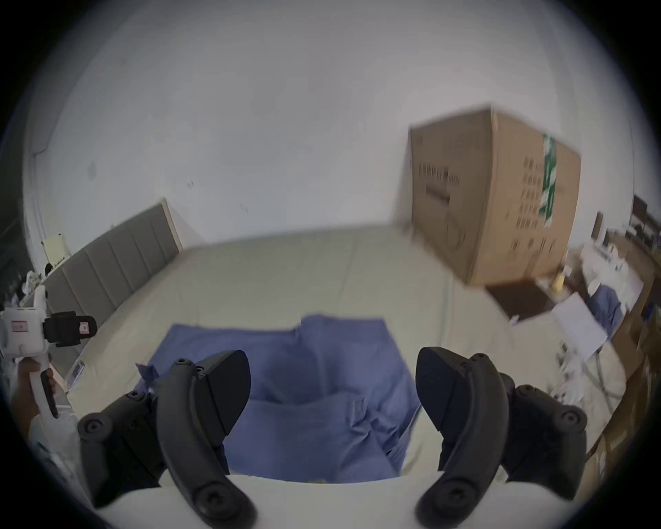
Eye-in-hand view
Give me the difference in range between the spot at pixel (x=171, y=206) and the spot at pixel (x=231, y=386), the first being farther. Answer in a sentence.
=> Behind the spot at pixel (x=231, y=386), at a greater camera distance, sits the spot at pixel (x=171, y=206), by 91.1cm.
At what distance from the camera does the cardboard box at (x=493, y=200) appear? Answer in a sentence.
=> Measured from the camera, the cardboard box at (x=493, y=200) is 35.8cm away.
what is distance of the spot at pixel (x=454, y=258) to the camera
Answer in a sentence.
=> From the lens, the spot at pixel (x=454, y=258) is about 57.3cm away.
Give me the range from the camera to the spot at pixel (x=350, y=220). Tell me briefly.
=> The spot at pixel (x=350, y=220) is at a depth of 104.6cm.
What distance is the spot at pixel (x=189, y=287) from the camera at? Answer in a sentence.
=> The estimated depth of the spot at pixel (x=189, y=287) from the camera is 66.5cm.
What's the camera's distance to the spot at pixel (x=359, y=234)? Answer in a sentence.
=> The range from the camera to the spot at pixel (x=359, y=234) is 91.5cm.
